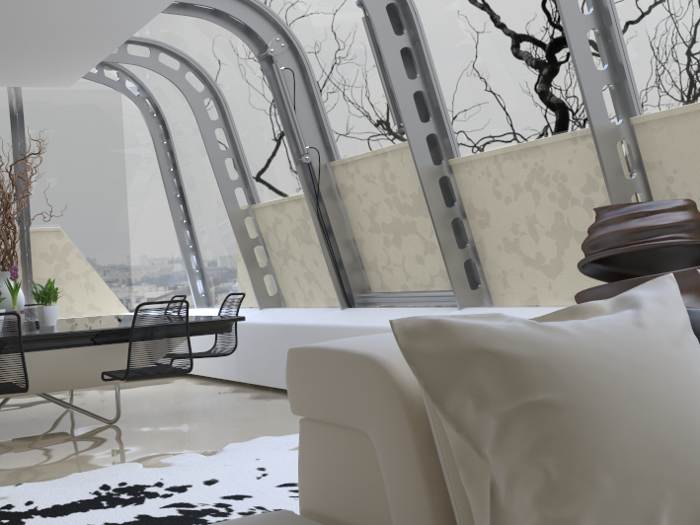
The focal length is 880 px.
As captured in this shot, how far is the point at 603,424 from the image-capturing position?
136cm

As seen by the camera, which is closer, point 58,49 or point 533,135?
point 533,135

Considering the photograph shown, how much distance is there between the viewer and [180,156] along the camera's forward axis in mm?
9645

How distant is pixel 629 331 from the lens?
1.50m

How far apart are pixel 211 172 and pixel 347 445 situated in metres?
7.49

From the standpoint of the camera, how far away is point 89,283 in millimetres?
9831

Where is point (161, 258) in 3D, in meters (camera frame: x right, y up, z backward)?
(-2.15, 0.05, -10.07)

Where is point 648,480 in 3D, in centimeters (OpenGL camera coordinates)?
(46, -33, -133)

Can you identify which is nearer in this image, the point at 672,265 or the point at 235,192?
the point at 672,265

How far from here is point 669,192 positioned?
4498mm

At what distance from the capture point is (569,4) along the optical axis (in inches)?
173

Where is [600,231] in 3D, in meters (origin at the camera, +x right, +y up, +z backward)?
(1.04, 0.13, -3.61)

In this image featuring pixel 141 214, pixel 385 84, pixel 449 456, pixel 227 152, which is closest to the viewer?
pixel 449 456

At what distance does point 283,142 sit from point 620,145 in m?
3.69

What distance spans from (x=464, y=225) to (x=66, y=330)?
2721 millimetres

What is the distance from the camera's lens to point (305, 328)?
7221mm

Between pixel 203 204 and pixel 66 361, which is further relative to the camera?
pixel 203 204

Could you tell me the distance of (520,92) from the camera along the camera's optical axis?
5.21 meters

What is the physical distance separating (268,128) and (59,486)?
13.5ft

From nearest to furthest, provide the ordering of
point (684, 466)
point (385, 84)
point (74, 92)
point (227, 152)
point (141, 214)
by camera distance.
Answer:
point (684, 466) → point (385, 84) → point (227, 152) → point (74, 92) → point (141, 214)

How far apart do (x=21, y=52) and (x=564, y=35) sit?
4337 millimetres

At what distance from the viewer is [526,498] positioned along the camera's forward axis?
4.44 feet

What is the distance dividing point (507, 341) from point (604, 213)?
236 cm
